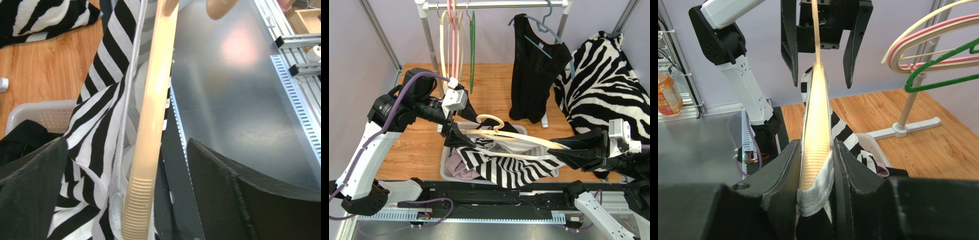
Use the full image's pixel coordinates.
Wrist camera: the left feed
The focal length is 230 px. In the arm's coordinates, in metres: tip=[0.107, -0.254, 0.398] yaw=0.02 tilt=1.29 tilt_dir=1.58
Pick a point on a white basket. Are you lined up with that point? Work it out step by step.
White basket: at (32, 113)
Going straight down, the gripper lands at: (118, 195)
Gap right in the picture ≈ -0.182 m
Gap up in the picture ≈ 0.148 m
Picture right, in the arm's axes = (cos(yaw), sin(yaw)) = (cos(0.02), sin(0.02)) = (1.000, 0.020)
Picture up, in the arm's axes = (-sin(yaw), cos(yaw)) = (-0.020, 1.000)
Move = gap right * picture right + gap up * picture up = -0.182 * (1.000, 0.020) + 0.148 * (-0.020, 1.000) = (-0.185, 0.144) m
New position = tip + move = (0.107, -0.254) + (-0.185, 0.144) = (-0.078, -0.110) m
Length of the move = sqrt((-0.185)^2 + 0.144^2) = 0.234 m
Lined up (within 0.02 m)? 0.234 >= 0.02, so no
